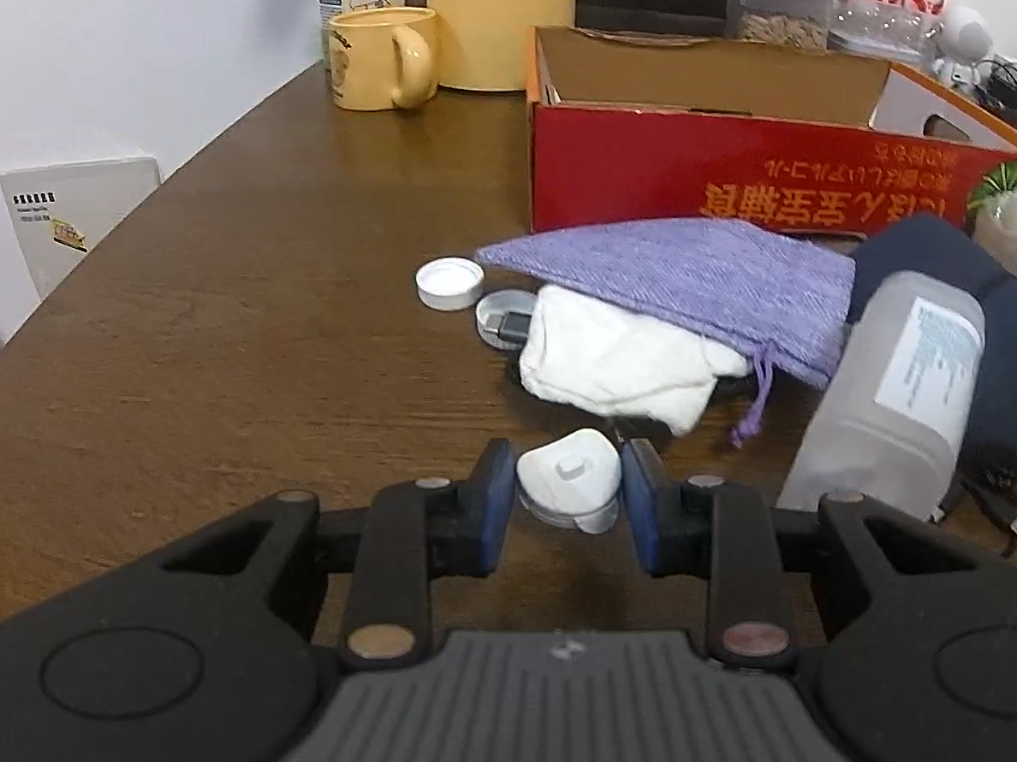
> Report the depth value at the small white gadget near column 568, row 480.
roughly 13.3 cm
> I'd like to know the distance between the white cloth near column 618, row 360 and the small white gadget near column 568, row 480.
roughly 7.1 cm
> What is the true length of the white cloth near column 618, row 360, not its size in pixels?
roughly 6.1 cm
